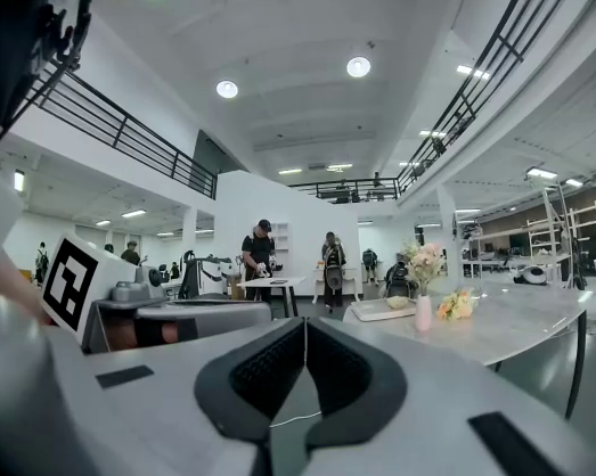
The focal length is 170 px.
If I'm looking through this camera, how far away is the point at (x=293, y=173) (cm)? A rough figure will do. 643 centimetres
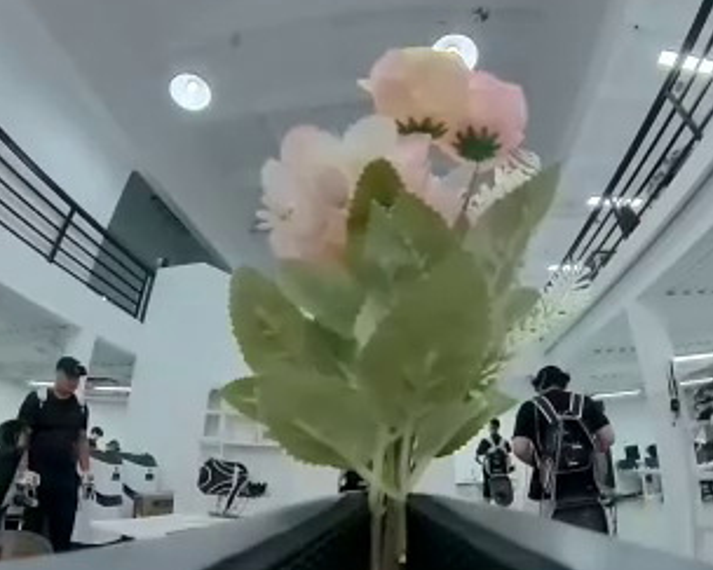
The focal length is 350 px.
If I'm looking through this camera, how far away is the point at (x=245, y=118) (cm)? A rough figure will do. 460 centimetres
